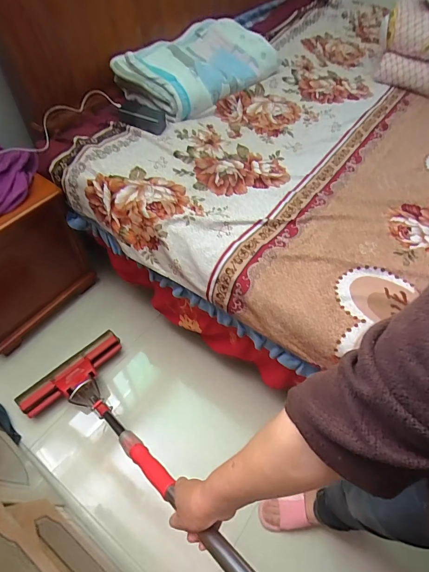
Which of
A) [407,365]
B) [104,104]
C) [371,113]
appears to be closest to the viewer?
[407,365]

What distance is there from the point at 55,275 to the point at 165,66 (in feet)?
2.600

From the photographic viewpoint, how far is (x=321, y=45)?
1429 millimetres

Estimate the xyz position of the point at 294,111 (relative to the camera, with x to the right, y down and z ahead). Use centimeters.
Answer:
(26.5, -58.3, 111.7)

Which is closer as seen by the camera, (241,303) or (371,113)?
(241,303)

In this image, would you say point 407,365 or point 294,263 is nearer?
point 407,365

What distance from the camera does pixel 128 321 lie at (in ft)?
4.128

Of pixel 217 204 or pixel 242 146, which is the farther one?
pixel 242 146

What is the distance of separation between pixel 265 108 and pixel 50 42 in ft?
2.088

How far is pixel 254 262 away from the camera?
0.761m

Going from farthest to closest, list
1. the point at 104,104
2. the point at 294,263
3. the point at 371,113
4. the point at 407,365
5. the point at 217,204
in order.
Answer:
1. the point at 371,113
2. the point at 104,104
3. the point at 217,204
4. the point at 294,263
5. the point at 407,365

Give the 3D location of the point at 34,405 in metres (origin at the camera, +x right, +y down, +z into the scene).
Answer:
(-0.505, 0.336, 0.941)

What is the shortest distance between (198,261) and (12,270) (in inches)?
28.59

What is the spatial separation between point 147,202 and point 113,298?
50.6cm

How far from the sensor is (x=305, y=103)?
1136 millimetres

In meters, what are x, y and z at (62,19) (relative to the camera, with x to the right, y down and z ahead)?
(-0.378, -0.662, 0.833)

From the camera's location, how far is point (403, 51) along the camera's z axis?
1.203 metres

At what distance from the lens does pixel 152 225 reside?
0.810 metres

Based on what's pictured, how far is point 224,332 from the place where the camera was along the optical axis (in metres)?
0.943

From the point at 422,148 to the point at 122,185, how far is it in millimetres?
906

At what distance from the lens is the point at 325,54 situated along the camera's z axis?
4.558 ft

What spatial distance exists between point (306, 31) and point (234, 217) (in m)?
1.187

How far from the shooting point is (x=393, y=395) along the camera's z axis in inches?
8.92
